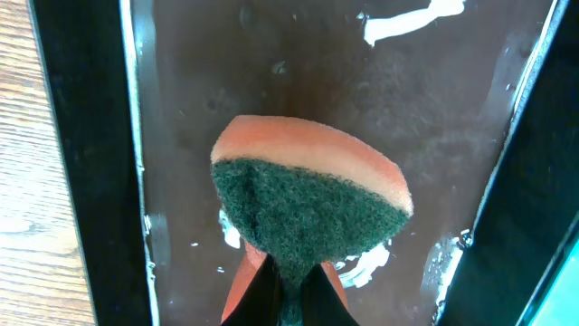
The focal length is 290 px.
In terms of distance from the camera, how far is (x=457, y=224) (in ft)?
0.476

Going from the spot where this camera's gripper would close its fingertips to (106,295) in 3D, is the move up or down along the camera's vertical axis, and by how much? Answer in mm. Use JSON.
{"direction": "down", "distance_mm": 31}

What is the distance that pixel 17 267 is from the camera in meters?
0.191

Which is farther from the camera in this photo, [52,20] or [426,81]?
[426,81]

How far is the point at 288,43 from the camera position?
12.3cm

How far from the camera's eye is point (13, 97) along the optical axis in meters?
0.148

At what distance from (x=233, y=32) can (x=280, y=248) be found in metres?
0.093

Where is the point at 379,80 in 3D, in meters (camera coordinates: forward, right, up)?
(0.125, 0.038, 0.036)

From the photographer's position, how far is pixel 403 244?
153 mm

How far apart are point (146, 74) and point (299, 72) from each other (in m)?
0.070

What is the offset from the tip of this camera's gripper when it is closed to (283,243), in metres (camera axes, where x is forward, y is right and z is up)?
(-0.019, -0.001, 0.013)

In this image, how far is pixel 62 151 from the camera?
107 mm

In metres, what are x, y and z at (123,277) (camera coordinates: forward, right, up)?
(0.153, -0.088, -0.060)

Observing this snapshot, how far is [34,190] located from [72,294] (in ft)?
0.256

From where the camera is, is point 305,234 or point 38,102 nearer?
point 305,234

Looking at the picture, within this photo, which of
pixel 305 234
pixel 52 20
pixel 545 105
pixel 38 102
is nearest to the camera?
pixel 305 234

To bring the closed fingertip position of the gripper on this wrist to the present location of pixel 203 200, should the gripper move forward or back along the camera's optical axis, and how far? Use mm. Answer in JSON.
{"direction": "forward", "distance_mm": 59}

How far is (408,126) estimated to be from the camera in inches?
5.14

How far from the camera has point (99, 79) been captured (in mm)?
118

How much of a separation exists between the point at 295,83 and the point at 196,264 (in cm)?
11.7

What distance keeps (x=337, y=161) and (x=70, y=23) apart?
0.105 metres

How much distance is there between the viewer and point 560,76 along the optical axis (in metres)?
0.111

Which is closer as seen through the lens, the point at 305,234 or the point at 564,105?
the point at 305,234

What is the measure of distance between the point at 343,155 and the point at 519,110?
99 mm

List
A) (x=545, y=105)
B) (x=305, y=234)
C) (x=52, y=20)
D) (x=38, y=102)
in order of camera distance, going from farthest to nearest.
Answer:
(x=38, y=102)
(x=545, y=105)
(x=52, y=20)
(x=305, y=234)

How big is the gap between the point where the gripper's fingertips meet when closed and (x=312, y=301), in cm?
3.2

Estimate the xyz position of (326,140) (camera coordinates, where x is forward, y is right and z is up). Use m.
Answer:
(0.077, 0.009, 0.006)
